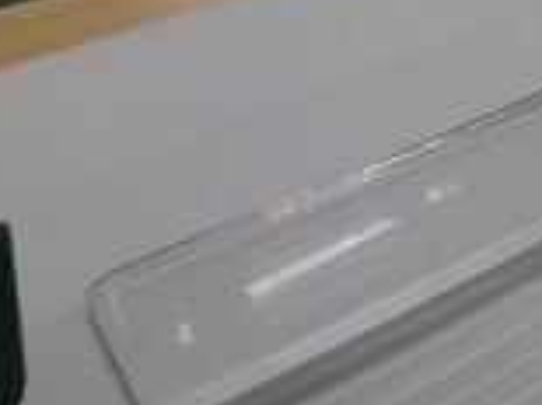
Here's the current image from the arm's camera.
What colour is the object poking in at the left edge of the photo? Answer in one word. Black
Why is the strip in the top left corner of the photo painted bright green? It isn't green; the strip in the top left corner is a light tan, wood-like colour.
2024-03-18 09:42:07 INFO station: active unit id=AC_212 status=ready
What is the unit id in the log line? The unit id is AC_212.
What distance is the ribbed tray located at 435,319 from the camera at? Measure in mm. 267 millimetres from the camera.
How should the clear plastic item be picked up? Grip its rim gently.
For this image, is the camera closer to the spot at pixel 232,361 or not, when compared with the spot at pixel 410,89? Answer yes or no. yes
